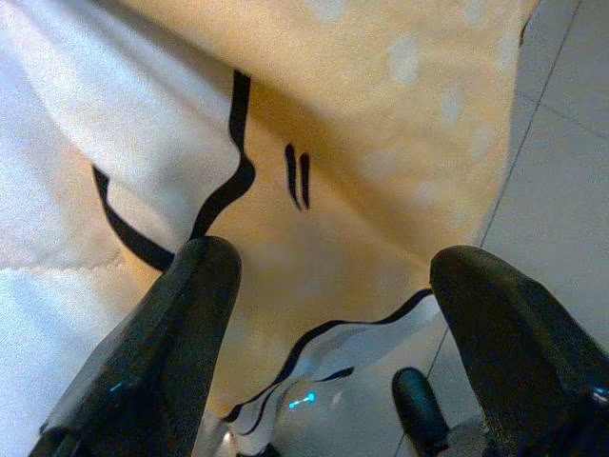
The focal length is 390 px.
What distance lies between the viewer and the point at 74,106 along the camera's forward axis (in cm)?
7.7

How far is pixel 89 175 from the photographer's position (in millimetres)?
86

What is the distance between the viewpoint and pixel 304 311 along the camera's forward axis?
0.144 meters

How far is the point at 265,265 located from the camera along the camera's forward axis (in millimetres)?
123

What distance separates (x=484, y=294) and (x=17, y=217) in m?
0.102

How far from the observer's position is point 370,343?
0.193 meters

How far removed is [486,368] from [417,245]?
0.270 feet

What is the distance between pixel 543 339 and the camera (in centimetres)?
6.5

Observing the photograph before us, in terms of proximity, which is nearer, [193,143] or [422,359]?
[193,143]

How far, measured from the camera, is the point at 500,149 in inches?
6.35

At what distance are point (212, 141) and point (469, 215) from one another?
0.380 feet

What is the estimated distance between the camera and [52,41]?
72 mm

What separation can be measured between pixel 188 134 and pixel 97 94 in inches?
0.78

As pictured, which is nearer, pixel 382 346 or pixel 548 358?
pixel 548 358

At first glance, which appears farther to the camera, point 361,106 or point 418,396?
point 418,396

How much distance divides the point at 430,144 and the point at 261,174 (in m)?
0.059

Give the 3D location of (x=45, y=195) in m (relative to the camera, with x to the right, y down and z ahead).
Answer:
(-0.059, -0.008, 0.085)

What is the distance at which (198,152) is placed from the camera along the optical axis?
0.305 feet

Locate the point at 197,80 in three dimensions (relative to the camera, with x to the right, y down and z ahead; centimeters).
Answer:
(-2.5, -3.3, 8.5)

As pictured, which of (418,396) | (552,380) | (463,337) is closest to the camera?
(552,380)

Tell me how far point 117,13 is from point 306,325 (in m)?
0.115

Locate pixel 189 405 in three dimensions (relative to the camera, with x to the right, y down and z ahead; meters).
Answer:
(-0.023, 0.033, 0.073)

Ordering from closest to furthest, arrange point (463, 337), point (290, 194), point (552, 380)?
1. point (552, 380)
2. point (463, 337)
3. point (290, 194)
